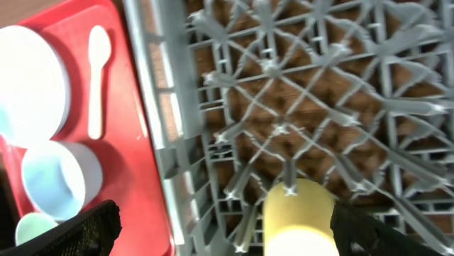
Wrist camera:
**Question:** Does the direction the gripper faces take it within 4 cm of the grey dishwasher rack at x=284, y=107? (Y/N)
**Answer:** N

**Question:** Does the direction the gripper faces take it within 4 cm of the yellow cup at x=299, y=220? (Y/N)
**Answer:** N

**Question:** What's the forward offset of the grey dishwasher rack at x=284, y=107 from the fingertips along the tool axis?
**Answer:** 18.4 cm

